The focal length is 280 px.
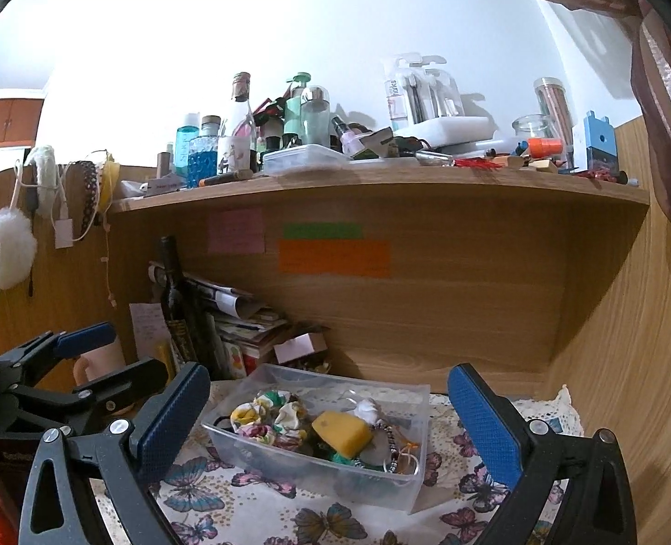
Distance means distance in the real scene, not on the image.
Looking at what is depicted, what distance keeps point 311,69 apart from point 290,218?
0.316 m

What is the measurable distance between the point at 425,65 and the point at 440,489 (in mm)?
593

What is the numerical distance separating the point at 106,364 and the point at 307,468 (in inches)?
14.23

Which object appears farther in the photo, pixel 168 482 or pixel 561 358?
pixel 561 358

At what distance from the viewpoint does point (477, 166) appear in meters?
0.211

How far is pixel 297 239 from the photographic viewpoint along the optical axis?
51.4 centimetres

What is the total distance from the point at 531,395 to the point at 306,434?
1.418 feet

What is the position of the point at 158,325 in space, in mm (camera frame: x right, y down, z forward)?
(-338, 97, 463)

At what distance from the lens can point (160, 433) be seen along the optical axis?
6.3 centimetres

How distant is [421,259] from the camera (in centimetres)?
45.2

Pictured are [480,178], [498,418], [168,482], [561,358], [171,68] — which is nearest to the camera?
[498,418]

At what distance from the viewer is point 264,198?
36.1cm

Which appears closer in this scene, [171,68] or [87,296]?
[87,296]

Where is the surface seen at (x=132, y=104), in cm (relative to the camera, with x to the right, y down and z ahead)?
(-66.7, -57.6, 64.3)

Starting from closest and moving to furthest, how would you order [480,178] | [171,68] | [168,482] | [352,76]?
1. [480,178]
2. [168,482]
3. [352,76]
4. [171,68]

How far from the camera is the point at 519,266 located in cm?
39.7

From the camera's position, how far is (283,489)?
0.259 meters

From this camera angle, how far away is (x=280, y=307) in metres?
0.551

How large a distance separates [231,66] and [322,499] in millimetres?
835

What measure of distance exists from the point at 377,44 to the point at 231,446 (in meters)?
0.693

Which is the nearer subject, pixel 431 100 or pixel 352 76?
pixel 431 100

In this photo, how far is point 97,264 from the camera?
37.4cm

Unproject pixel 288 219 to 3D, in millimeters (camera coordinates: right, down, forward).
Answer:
(-86, -98, 511)
